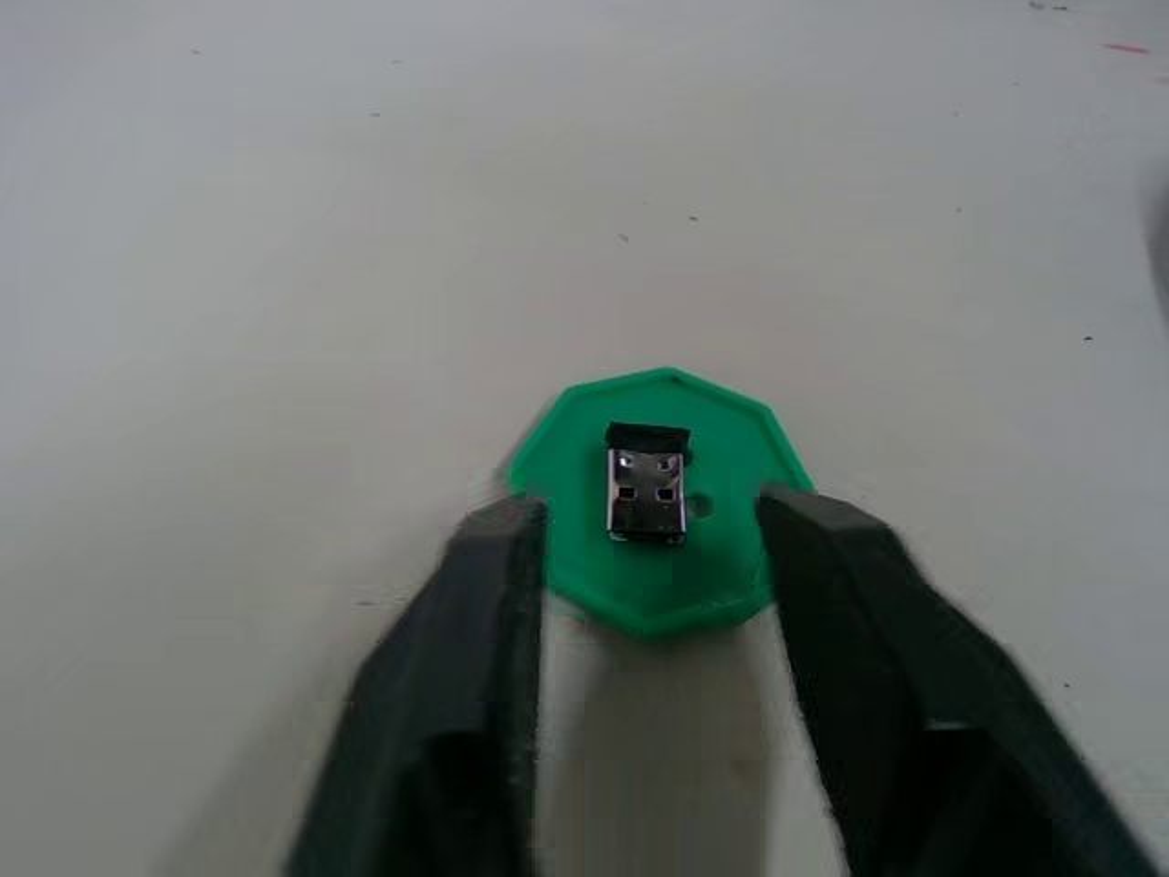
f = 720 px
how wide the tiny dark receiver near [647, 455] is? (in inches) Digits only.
0.5
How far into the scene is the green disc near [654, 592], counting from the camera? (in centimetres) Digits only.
10.6
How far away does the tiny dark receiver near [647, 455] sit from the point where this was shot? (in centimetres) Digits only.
11.7
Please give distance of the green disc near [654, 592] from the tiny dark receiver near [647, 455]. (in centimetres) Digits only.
2.3
